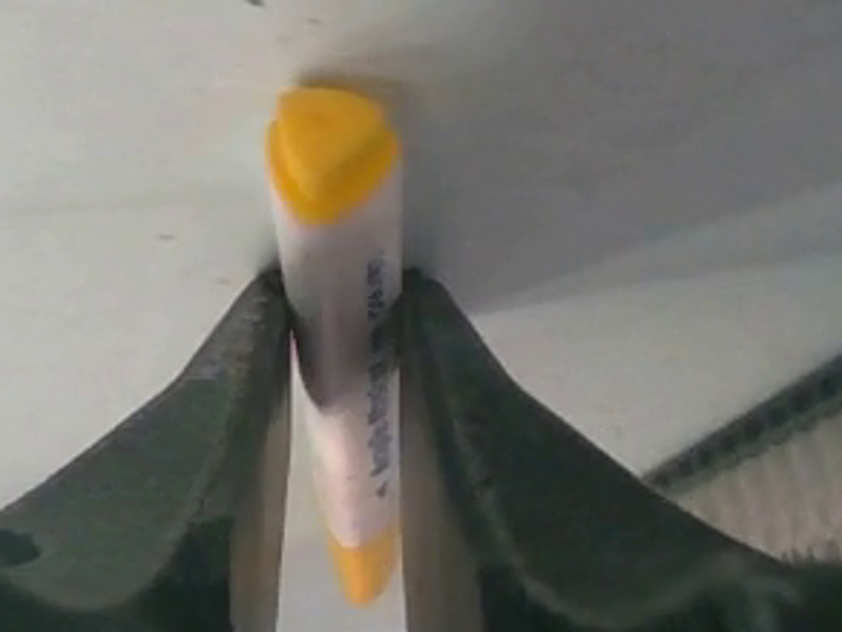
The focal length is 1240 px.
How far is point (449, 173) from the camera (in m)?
0.130
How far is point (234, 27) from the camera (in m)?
0.112
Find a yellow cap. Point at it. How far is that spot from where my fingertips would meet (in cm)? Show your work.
Where the fingertips would meet: at (342, 296), depth ≈ 14.9 cm
Yellow cap: at (331, 139), depth ≈ 11.7 cm
Forward = object depth − fingertip depth = 11.7 − 14.9 = -3.2 cm
Right of the fingertips ≈ -0.1 cm
Down from the fingertips ≈ -1.8 cm
Total distance = √(forward² + right² + down²) = √((-3.2)² + (-0.1)² + (-1.8)²) = 3.7 cm
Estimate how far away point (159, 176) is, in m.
0.130
